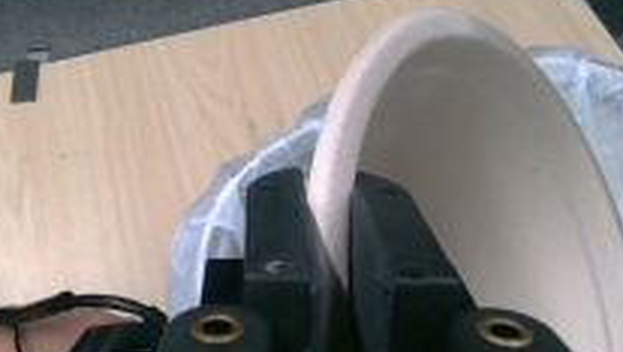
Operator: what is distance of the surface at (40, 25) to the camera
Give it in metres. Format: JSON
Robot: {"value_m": 1.376}
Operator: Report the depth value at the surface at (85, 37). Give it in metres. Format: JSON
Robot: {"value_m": 1.360}
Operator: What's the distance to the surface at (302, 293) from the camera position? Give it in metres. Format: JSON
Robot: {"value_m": 0.076}
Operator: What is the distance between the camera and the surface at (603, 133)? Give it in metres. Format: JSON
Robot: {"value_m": 0.273}
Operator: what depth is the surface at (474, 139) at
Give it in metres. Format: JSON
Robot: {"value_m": 0.191}
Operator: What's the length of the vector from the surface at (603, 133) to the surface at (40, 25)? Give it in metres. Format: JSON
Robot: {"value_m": 1.346}
